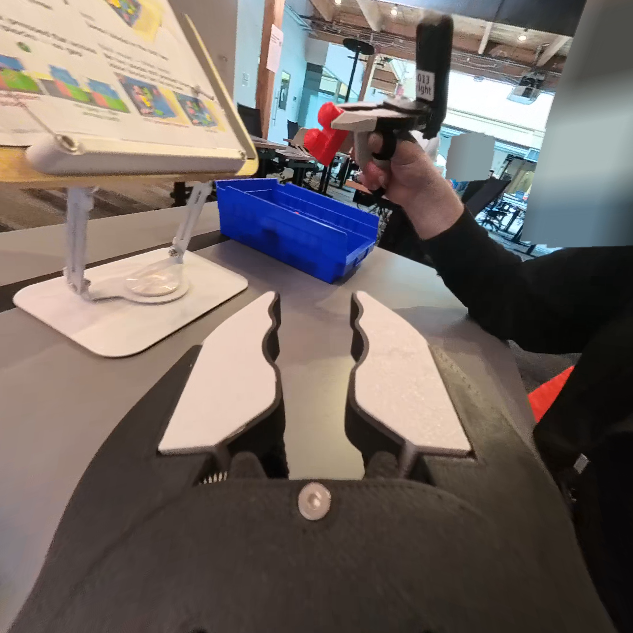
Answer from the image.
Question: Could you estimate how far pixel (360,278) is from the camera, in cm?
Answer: Maybe 55.1 centimeters.

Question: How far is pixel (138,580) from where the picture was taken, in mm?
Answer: Depth: 40 millimeters.

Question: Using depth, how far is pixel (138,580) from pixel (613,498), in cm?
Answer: 33.0 centimeters or so.

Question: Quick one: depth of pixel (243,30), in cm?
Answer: The camera is 472.8 centimeters from pixel (243,30).

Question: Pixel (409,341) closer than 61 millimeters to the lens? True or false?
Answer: false

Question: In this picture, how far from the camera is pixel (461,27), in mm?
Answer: 4643 millimeters from the camera.

